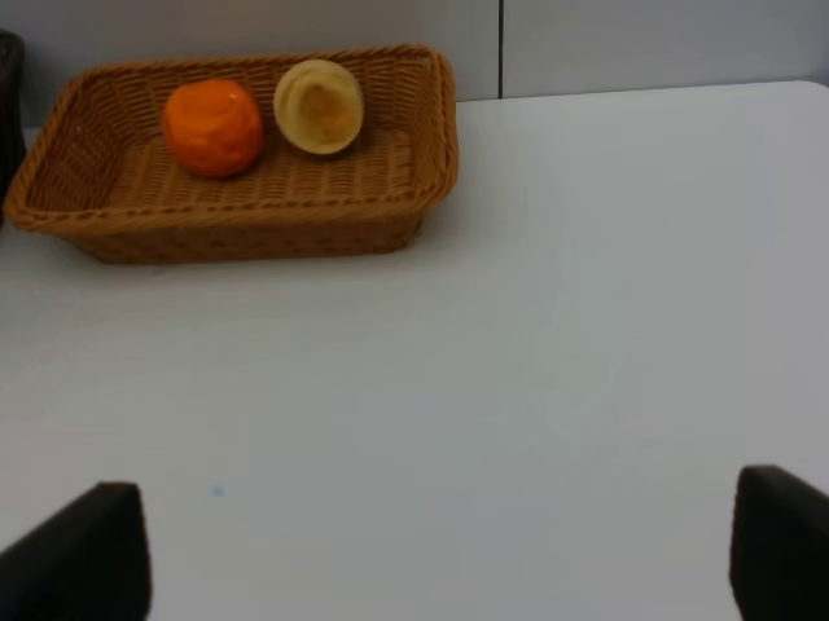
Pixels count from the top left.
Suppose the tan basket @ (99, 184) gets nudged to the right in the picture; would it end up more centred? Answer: yes
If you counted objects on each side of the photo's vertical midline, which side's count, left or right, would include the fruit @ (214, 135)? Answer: left
